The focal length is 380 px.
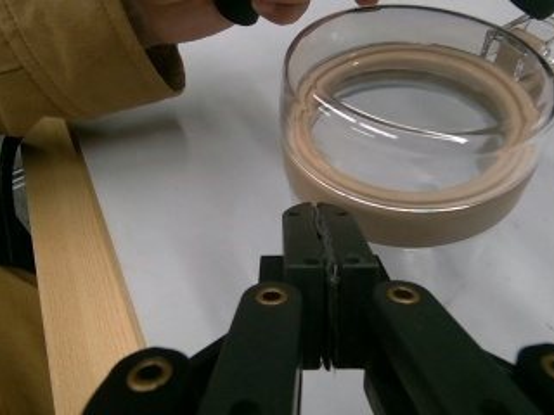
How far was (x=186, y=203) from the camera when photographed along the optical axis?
225mm

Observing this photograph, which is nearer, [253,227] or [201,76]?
[253,227]

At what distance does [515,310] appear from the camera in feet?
0.546

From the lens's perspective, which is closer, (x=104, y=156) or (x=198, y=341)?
(x=198, y=341)

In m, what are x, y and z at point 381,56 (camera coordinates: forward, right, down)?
(0.137, 0.038, -0.056)

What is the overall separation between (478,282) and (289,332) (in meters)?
0.149

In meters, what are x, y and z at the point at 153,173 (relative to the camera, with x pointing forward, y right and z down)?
(0.242, -0.079, -0.022)

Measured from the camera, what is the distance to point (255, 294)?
70 millimetres

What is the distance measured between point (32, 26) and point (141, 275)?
14.0cm

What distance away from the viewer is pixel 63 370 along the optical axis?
6.97 inches

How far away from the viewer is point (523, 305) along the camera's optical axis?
167 mm

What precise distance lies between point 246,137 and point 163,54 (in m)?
0.073

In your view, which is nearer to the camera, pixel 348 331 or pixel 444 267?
pixel 348 331

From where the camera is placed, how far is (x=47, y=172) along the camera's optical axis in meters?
0.259

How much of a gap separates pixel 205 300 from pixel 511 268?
0.149m

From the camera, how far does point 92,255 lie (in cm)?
21.4

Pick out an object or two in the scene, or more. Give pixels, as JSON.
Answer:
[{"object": "glass", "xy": [421, 121]}]

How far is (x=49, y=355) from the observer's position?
18.3cm
